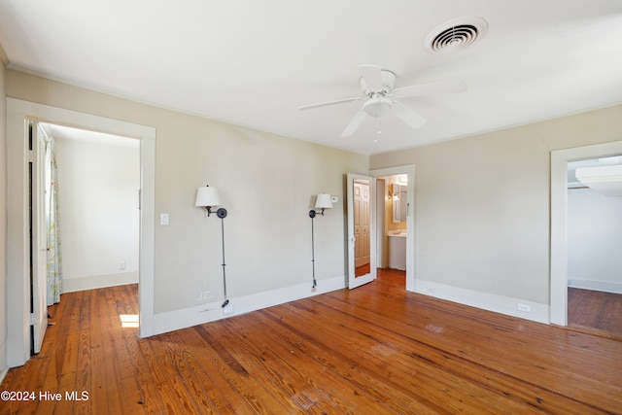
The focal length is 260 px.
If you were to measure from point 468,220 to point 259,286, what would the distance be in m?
3.14

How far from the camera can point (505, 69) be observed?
208 cm

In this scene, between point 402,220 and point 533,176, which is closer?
point 533,176

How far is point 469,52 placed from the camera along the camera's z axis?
6.11ft

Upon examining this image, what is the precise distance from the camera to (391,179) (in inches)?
250

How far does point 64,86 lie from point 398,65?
289 cm

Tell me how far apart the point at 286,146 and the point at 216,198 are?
142cm

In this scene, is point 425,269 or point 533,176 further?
point 425,269

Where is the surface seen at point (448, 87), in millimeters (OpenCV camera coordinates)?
(962, -836, 1829)

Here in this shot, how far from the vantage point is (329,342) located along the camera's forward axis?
2676mm

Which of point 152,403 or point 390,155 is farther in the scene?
point 390,155

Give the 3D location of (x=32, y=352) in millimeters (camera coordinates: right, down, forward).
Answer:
(-2521, 1311, 2367)

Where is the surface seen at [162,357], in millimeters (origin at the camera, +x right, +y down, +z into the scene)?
(-1353, 1366, 2387)

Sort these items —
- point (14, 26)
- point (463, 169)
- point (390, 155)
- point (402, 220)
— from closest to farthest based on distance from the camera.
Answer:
point (14, 26) → point (463, 169) → point (390, 155) → point (402, 220)

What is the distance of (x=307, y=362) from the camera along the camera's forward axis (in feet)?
7.62

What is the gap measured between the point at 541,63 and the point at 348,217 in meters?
3.13

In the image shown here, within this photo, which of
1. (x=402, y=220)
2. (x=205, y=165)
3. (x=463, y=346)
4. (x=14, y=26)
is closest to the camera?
(x=14, y=26)

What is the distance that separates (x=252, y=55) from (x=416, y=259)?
3811 mm

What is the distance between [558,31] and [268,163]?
3.02 meters

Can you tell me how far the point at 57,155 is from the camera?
4.21 metres

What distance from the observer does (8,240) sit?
2.12 m

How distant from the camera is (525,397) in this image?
187 cm

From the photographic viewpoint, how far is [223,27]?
1.65m
